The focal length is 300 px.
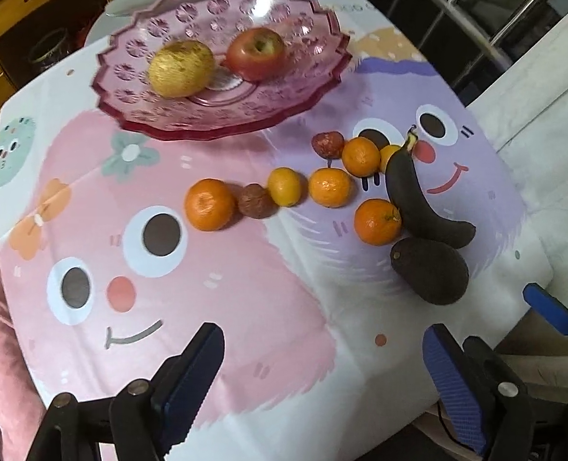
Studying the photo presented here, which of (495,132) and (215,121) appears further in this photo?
(495,132)

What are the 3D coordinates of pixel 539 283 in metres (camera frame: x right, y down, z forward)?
(0.355, 0.069, 0.297)

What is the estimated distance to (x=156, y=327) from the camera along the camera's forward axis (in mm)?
245

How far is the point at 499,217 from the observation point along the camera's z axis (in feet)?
1.03

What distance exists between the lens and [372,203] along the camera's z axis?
0.26 m

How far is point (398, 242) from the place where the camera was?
0.27 m

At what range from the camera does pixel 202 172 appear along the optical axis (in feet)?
0.94

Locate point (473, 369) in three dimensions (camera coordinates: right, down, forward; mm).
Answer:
(58, 43, 71)

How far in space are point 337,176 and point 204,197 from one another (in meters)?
0.12

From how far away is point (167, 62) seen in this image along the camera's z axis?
250mm

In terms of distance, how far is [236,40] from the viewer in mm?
270

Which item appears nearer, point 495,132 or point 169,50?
point 169,50

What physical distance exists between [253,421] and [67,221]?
10.96 inches

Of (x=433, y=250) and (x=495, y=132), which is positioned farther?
(x=495, y=132)

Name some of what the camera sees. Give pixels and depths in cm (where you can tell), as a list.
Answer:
- pink glass plate (293, 102)
- yellow pear (181, 68): 25.5 cm
- blackened banana (418, 208): 26.5 cm
- dark avocado (433, 270): 23.8 cm
- red apple (256, 55): 27.5 cm

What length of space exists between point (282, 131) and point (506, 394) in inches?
11.89

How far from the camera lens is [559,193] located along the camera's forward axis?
263 mm

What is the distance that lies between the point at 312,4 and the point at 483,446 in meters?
0.41
